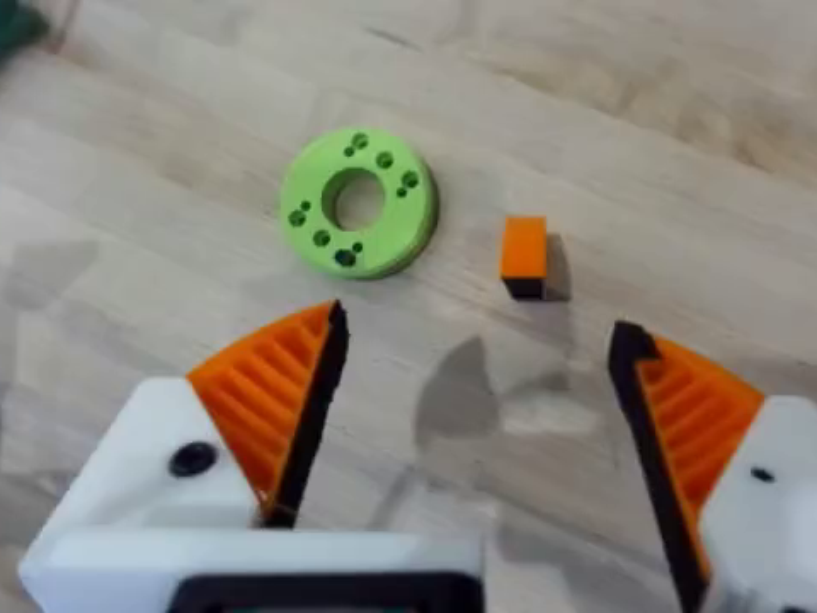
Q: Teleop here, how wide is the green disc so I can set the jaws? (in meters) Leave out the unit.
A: 0.090
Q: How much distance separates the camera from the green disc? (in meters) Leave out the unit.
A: 0.350
